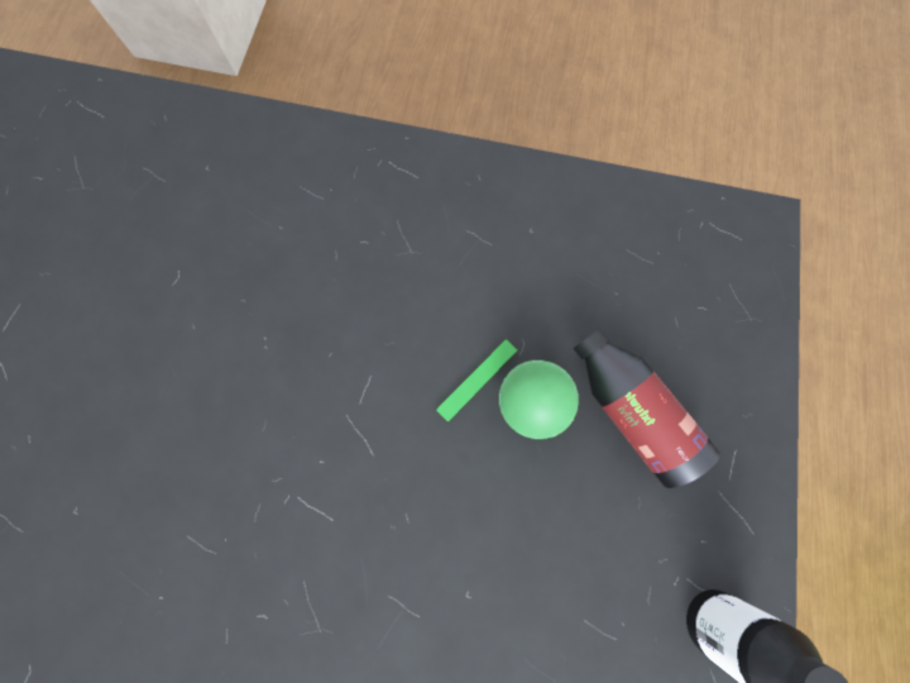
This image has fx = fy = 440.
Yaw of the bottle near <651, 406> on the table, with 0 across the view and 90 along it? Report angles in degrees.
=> Roughly 54 deg.
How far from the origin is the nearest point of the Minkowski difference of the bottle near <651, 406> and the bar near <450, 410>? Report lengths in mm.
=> Roughly 51 mm.
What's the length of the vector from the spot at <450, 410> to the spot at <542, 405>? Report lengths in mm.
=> Roughly 94 mm.
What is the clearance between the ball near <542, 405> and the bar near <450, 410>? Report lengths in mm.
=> Roughly 18 mm.
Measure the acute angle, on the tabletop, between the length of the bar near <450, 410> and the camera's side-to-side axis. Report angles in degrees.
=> Roughly 45 deg.
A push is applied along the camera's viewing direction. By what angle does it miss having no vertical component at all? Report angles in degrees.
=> Roughly 76 deg.
